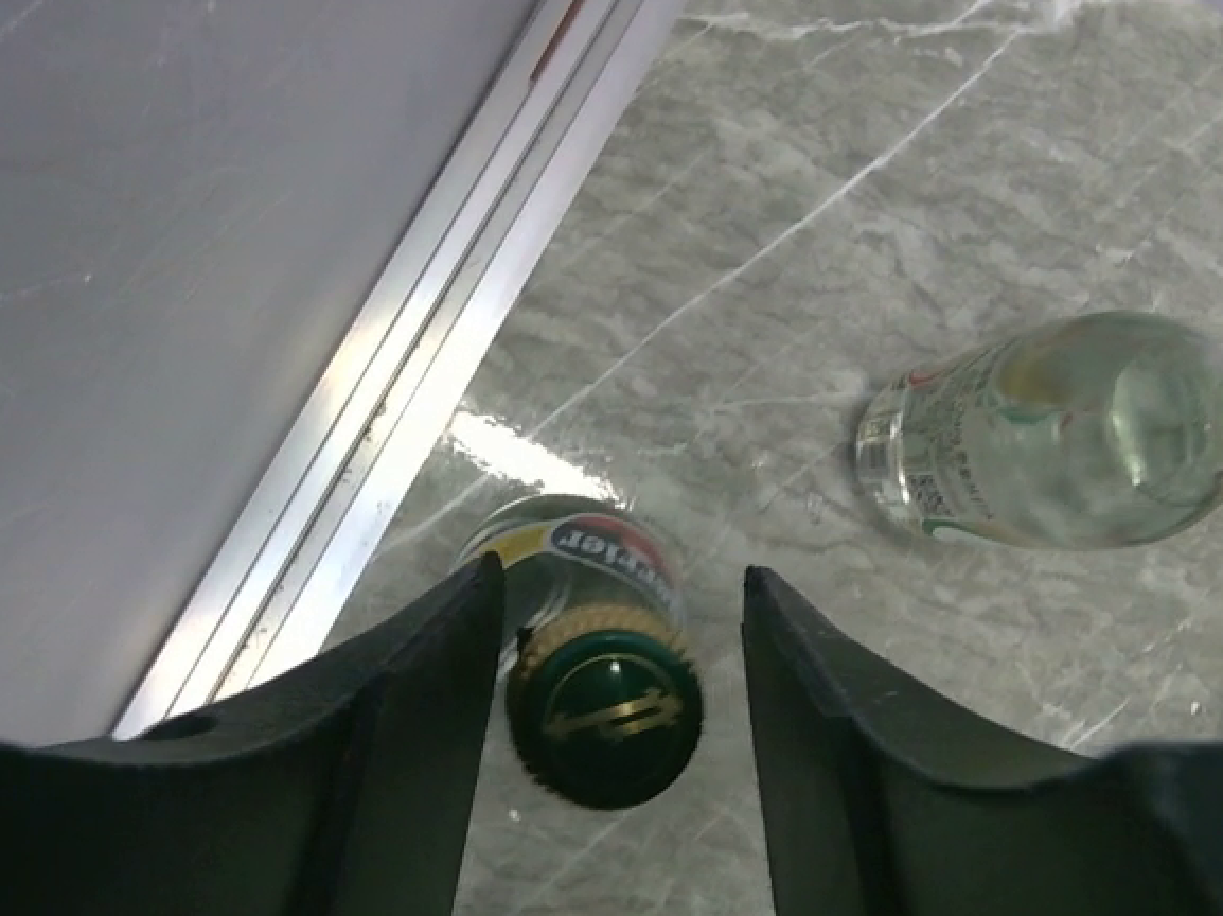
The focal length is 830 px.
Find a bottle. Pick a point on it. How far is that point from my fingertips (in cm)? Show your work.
Where the fingertips would meet: at (621, 583), depth ≈ 14.9 cm
Bottle: at (1092, 431), depth ≈ 19.6 cm
Forward = object depth - fingertip depth = 19.6 - 14.9 = 4.7 cm
Right of the fingertips ≈ 11.0 cm
Down from the fingertips ≈ -3.0 cm
Distance = √(forward² + right² + down²) = √(4.7² + 11.0² + (-3.0)²) = 12.3 cm
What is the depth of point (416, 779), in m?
0.10
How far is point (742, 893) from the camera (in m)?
0.31
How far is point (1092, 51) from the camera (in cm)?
34.4
